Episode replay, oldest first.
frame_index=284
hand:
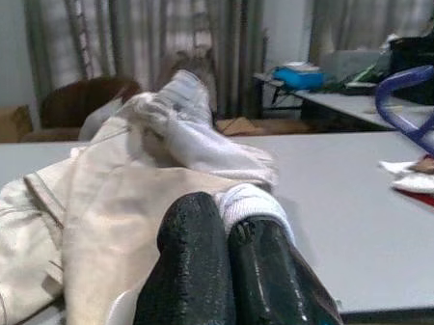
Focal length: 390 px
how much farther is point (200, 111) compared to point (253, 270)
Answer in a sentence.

The depth of point (200, 111) minus the depth of point (253, 270) comes out to 36 cm.

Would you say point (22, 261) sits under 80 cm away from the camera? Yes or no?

yes

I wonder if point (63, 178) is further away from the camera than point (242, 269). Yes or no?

yes

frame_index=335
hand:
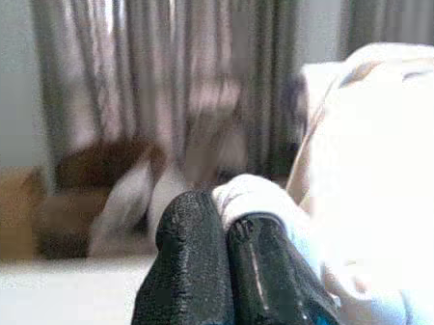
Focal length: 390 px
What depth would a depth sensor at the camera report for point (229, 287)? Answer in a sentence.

The scene depth at point (229, 287) is 6 cm.

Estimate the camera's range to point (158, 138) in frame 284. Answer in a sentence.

Along the camera's viewing axis, point (158, 138) in frame 284 is 43 cm out.

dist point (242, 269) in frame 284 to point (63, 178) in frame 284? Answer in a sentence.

The real-world distance between point (242, 269) in frame 284 and point (63, 178) in frame 284 is approximately 45 cm.

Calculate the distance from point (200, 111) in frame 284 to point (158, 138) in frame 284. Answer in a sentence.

The actual distance between point (200, 111) in frame 284 and point (158, 138) in frame 284 is close to 6 cm.

